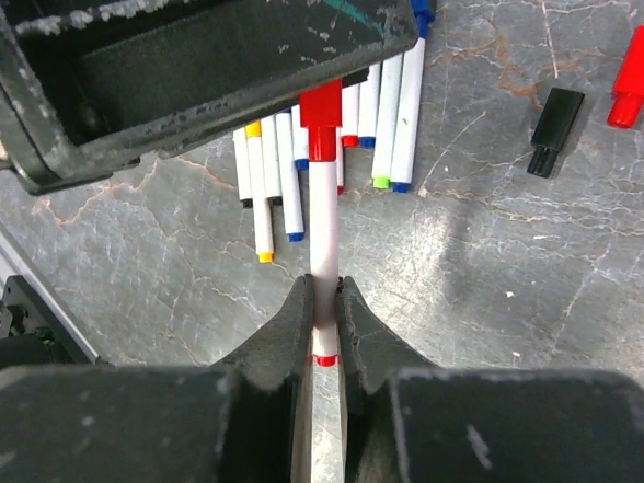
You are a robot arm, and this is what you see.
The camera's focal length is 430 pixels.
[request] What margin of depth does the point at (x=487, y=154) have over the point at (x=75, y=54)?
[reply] by 10.6 cm
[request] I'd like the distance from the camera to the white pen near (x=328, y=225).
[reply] The white pen near (x=328, y=225) sits about 13.8 cm away.
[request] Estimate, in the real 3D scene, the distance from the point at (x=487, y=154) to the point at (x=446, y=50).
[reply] Somewhere around 5.3 cm.
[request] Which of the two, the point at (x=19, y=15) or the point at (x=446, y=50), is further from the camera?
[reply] Probably the point at (x=446, y=50).
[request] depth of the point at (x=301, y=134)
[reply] Estimated at 23.0 cm.
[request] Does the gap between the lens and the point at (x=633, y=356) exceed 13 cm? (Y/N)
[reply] Y
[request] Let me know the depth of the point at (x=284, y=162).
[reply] I'd say 23.6 cm.
